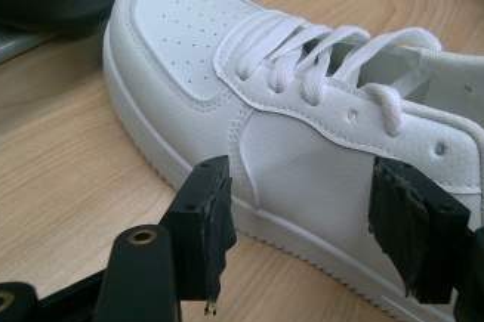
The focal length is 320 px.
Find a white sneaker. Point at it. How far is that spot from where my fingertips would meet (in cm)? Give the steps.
Where the fingertips would meet: pixel (298, 183), depth ≈ 11.2 cm
White sneaker: pixel (242, 83), depth ≈ 13.6 cm
Ahead = object depth - fingertip depth = 13.6 - 11.2 = 2.4 cm
Right of the fingertips ≈ -2.2 cm
Down from the fingertips ≈ -4.2 cm
Total distance = √(ahead² + right² + down²) = √(2.4² + (-2.2)² + (-4.2)²) = 5.3 cm
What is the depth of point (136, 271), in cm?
6.1
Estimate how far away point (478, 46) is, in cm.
31.9
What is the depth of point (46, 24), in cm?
17.2
